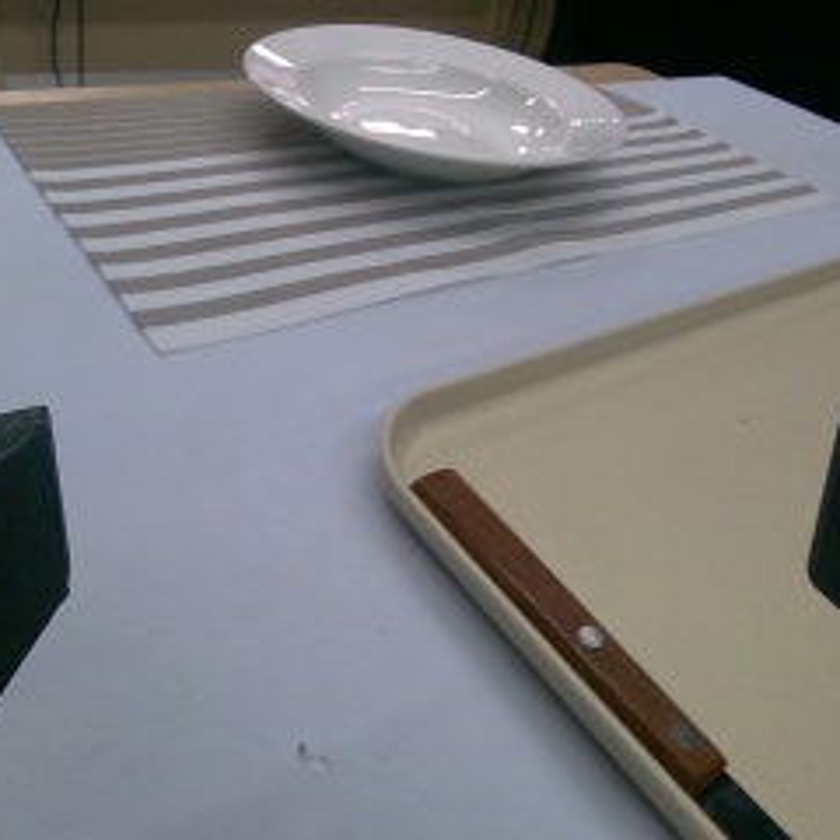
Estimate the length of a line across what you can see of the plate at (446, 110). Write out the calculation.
Real size: about 20.1 cm
Opposite edges: (247, 59), (610, 150)
Size in the image = sqrt((610 - 247)^2 + (150 - 59)^2) = 374 px
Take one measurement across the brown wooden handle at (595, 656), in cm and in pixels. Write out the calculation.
Real size: about 9.4 cm
Opposite edges: (431, 478), (709, 779)
Size in the image = sqrt((709 - 431)^2 + (779 - 478)^2) = 410 px
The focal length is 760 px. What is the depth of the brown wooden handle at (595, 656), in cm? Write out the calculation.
Depth = focal length * real size / size in the image = 760 * 9.4 / 410 = 17.4 cm
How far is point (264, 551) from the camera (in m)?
0.201
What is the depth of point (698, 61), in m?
1.229
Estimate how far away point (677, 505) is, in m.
0.232
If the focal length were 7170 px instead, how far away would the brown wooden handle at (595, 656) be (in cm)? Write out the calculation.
Depth = focal length * real size / size in the image = 7170 * 9.4 / 410 = 164.4 cm
